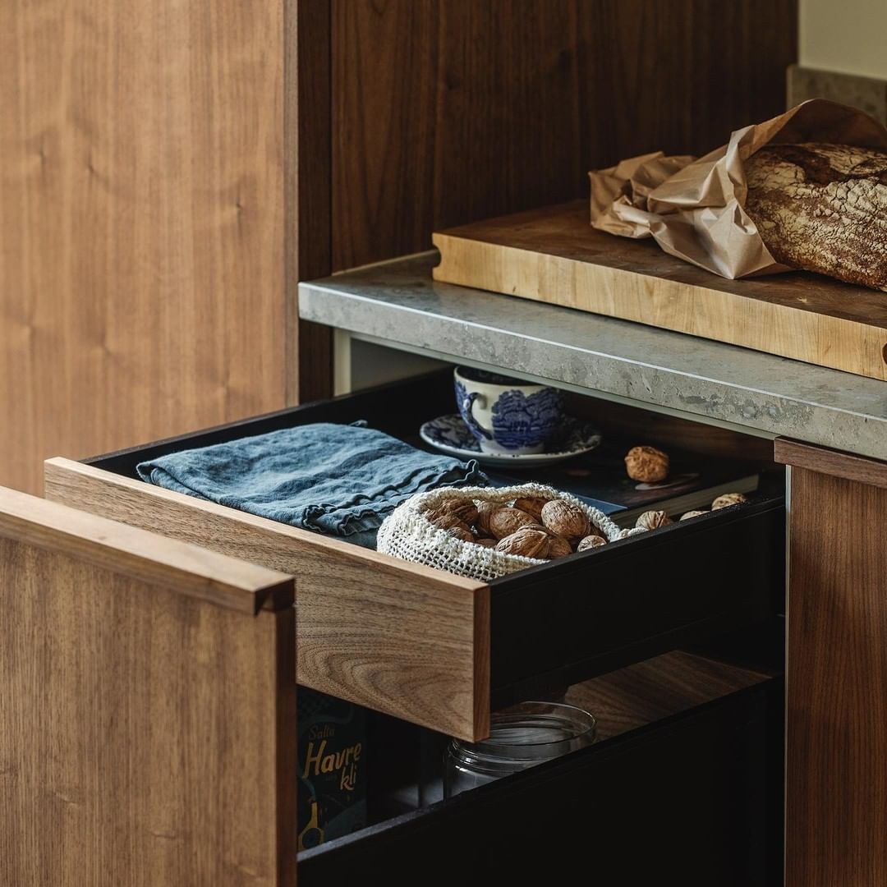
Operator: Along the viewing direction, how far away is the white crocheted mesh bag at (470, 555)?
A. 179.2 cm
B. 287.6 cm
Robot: A. 179.2 cm
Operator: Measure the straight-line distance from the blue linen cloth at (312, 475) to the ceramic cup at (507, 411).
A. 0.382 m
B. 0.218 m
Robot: B. 0.218 m
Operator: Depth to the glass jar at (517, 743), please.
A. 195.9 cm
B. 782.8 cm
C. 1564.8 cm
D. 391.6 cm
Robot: A. 195.9 cm
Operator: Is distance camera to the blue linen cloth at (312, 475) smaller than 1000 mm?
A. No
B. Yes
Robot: A. No
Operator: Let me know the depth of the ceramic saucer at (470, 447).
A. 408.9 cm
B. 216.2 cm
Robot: B. 216.2 cm
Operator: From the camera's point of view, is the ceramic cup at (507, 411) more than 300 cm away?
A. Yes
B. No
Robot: B. No
